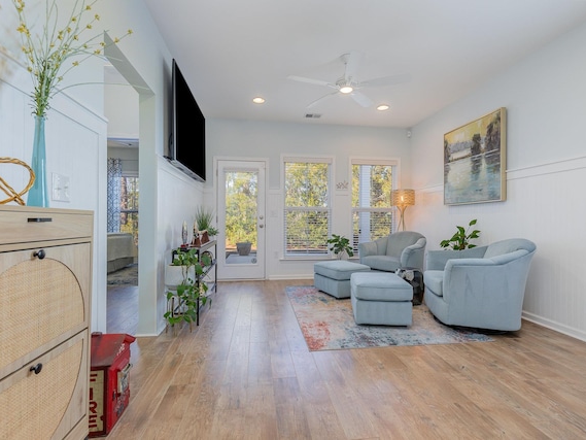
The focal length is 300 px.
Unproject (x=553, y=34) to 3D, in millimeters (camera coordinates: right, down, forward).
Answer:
(2420, -1720, 2797)

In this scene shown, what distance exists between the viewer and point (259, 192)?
5.25m

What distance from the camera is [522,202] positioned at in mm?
3258

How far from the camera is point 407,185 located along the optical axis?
5.60m

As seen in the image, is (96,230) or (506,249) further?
(506,249)

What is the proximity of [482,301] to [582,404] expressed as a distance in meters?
1.06

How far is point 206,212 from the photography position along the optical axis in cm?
508

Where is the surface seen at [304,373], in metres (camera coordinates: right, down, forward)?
(0.08, 1.02, 2.01)

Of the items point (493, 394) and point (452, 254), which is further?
point (452, 254)

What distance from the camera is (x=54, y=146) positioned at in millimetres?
1396

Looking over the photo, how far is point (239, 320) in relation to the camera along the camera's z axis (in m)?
3.07

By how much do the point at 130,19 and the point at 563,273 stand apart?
13.8 feet

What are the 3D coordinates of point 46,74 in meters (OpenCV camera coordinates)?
(-0.94, -0.55, 1.16)

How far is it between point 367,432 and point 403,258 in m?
2.98

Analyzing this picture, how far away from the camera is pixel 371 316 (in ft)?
9.48

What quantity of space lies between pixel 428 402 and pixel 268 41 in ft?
10.3

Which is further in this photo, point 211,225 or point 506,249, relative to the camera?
point 211,225

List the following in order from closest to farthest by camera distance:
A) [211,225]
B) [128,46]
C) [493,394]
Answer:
[493,394] → [128,46] → [211,225]

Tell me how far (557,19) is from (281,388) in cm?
366

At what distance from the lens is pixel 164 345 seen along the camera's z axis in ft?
8.09

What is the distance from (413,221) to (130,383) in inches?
193

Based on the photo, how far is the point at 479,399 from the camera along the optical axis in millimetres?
1722

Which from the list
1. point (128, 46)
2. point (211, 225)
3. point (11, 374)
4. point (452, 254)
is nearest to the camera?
point (11, 374)
